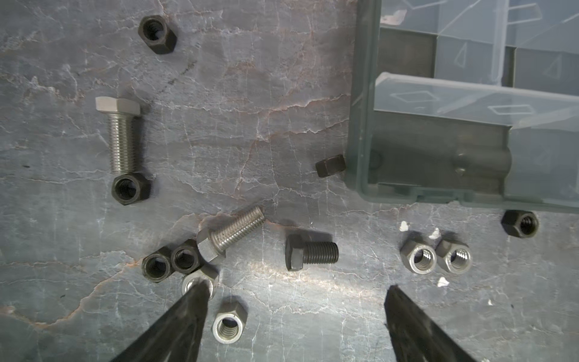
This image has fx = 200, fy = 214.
Question: In the camera's view, which way would the silver bolt seen at (x=121, y=109) need to slide to line up with the black screw seen at (x=302, y=252): right or left?
Answer: Right.

Question: Suppose someone nudged the silver bolt seen at (x=121, y=109) closer to the gripper. In the camera's view, would it shift right or left?
Answer: Right.

